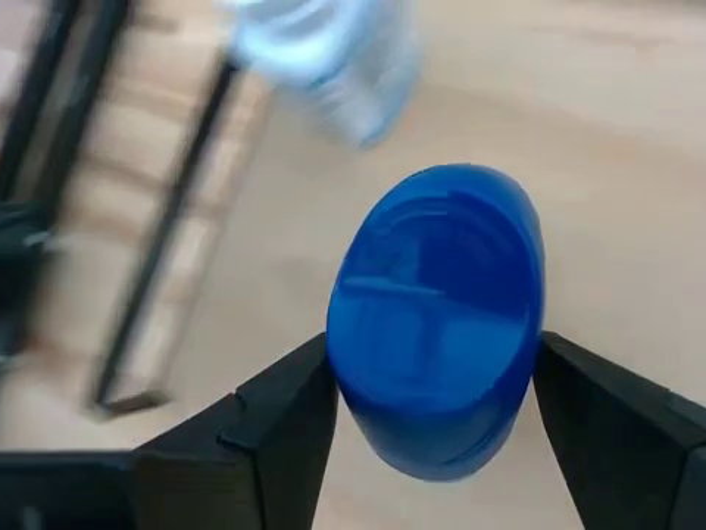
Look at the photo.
Compare the depth of the spot at (x=366, y=78) and the cap @ (x=371, y=427); which is closer to the camera? Tell me briefly.
The cap @ (x=371, y=427) is nearer the lens.
How far back from the all-blue bottle @ (x=437, y=331) is the spot at (x=262, y=357) along the optical axis? No need to be exact. Tell me briefly.
My estimate is 121 mm.
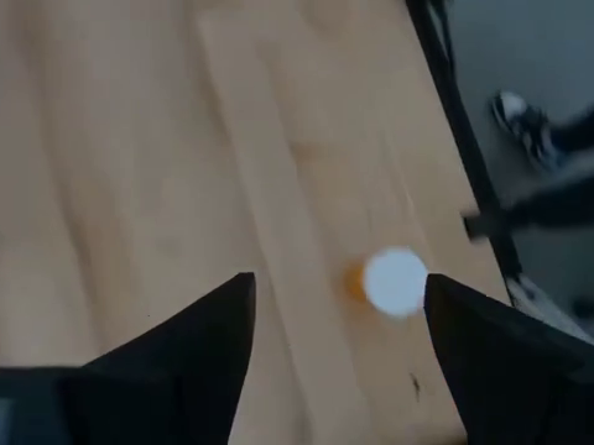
Compare the depth of the spot at (x=64, y=37) and the spot at (x=229, y=319); which is closer to the camera? Tell me briefly.
The spot at (x=229, y=319) is nearer the lens.
How far back from the bottle @ (x=389, y=281) is the spot at (x=204, y=110) along the optical axis? No need to be exact. Tell me briefly.
My estimate is 72 mm.
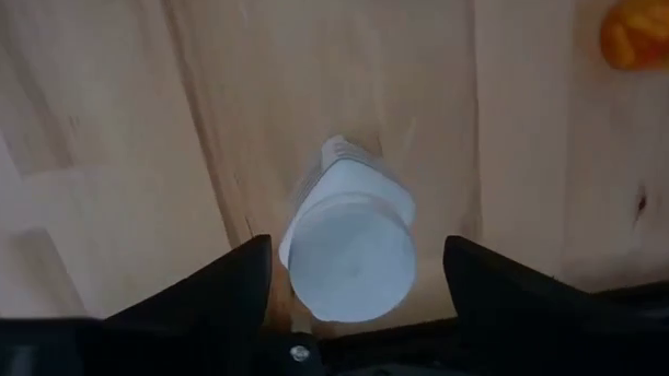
Compare the depth of the spot at (x=195, y=15) and the white-capped bottle @ (x=348, y=247); which is closer to the camera? Tell me briefly.
The white-capped bottle @ (x=348, y=247) is nearer the lens.
How far back from the spot at (x=442, y=25) is the spot at (x=596, y=254) along the optical axis? No need to be exact. Tell me briefly.
My estimate is 43 mm.
